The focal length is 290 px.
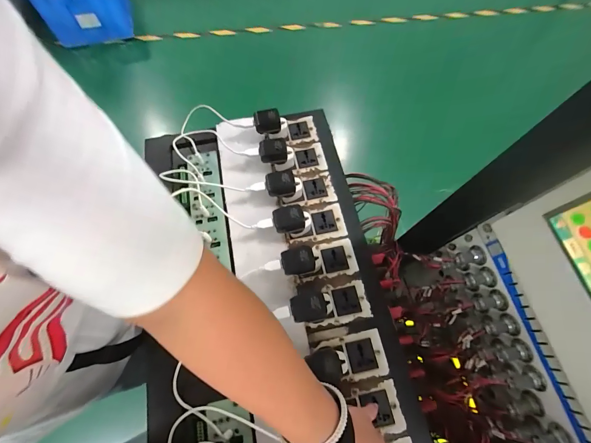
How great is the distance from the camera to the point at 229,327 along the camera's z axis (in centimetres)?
22.4

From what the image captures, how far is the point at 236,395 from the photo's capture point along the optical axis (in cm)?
23.9

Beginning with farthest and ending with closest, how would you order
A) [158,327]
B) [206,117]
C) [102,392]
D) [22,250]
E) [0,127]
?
[206,117]
[102,392]
[158,327]
[22,250]
[0,127]

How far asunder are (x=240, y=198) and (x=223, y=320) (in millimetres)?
337

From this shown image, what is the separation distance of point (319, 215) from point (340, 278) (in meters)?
0.118

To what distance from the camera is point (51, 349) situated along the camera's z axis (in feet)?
0.778

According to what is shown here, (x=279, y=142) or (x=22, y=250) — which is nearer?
(x=22, y=250)

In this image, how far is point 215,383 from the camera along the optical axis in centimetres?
23.4

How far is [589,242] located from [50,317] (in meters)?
0.452

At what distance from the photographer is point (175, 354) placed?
21.8 centimetres

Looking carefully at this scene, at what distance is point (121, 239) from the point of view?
15.2cm

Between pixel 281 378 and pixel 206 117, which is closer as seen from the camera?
pixel 281 378

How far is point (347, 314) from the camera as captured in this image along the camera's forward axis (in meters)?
0.460

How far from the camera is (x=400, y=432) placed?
0.400 metres

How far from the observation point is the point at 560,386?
13.94 inches

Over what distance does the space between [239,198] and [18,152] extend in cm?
41.4

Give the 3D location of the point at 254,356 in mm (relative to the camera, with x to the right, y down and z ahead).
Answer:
(-33, 108, 233)

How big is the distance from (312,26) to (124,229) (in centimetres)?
259.5

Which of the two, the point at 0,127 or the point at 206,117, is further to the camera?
the point at 206,117

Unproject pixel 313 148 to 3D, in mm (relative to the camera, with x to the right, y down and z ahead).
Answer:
(36, -146, 583)

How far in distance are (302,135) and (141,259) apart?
1.598 ft

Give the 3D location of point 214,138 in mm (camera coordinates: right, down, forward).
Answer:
(-168, -173, 598)

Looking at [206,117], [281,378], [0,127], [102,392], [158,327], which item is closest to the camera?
[0,127]
